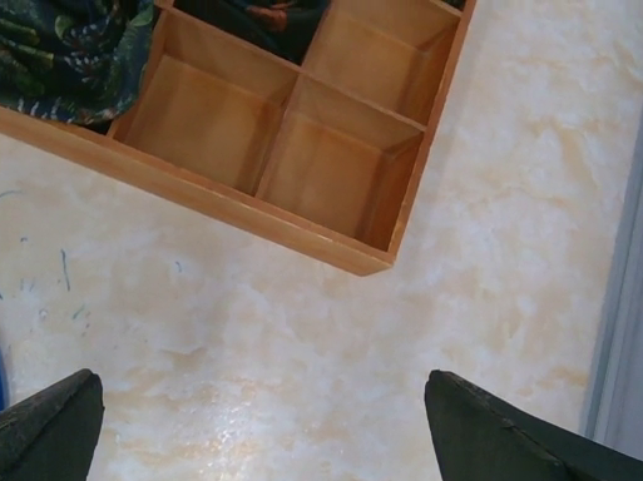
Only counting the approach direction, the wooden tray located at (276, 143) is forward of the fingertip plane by 186 mm.
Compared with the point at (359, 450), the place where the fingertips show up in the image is higher.
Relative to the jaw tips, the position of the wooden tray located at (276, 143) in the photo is higher.
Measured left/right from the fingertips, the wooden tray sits 1 mm to the right.
